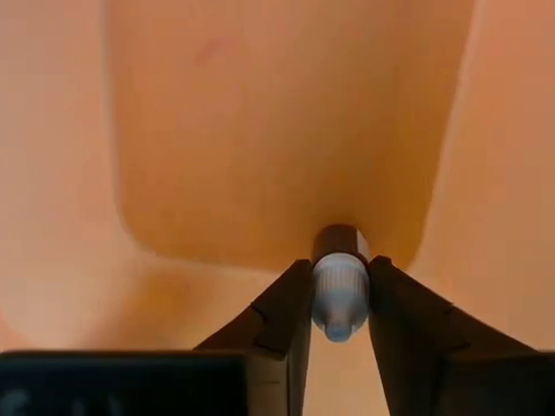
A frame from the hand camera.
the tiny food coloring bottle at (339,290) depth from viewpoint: 0.090 m
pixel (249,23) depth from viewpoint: 0.108 m
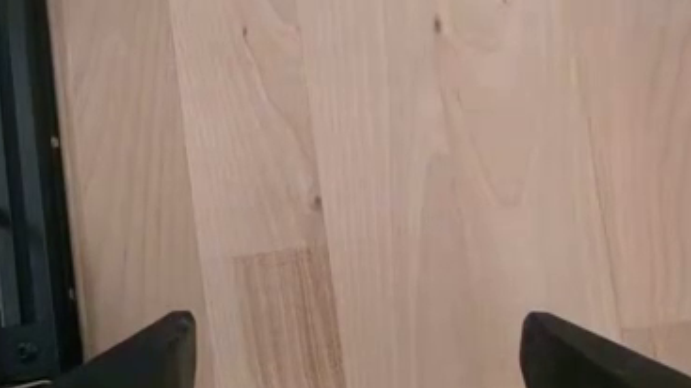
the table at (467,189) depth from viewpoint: 0.207 m
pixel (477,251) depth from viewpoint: 0.204 m
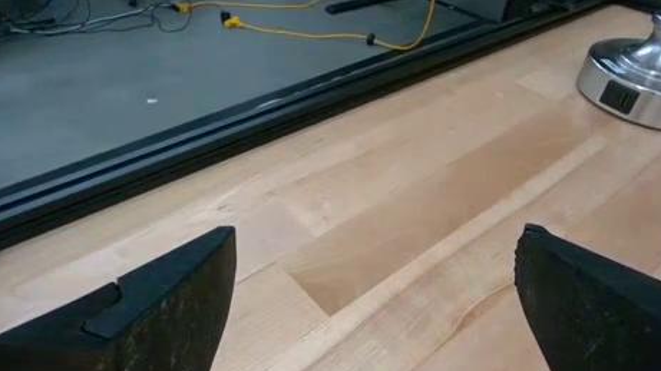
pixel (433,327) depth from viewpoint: 0.245 m
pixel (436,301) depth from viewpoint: 0.258 m
